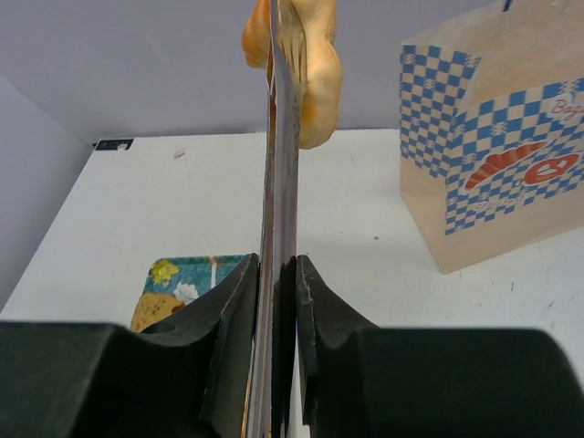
Operator: Depth of the point at [418, 163] from the viewer in centimeters? Use a full sentence.
Robot: The camera sees the point at [418, 163] at a depth of 45.6 centimeters.
Operator: Given the point at [182, 62] and the point at [216, 129], return the one closer to the camera. Use a full sentence.
Robot: Of the point at [182, 62] and the point at [216, 129], the shallower in depth is the point at [182, 62].
Operator: What's the distance from my viewpoint to the point at [511, 275] in centimeters? Use a full sentence.
Robot: The distance from the camera to the point at [511, 275] is 46.9 centimeters.
Operator: Tell me how far into the scene the point at [460, 121] sits, measured from the camera. Measure in centimeters. Use a full sentence.
Robot: The distance between the lens and the point at [460, 121] is 28.6 centimeters.
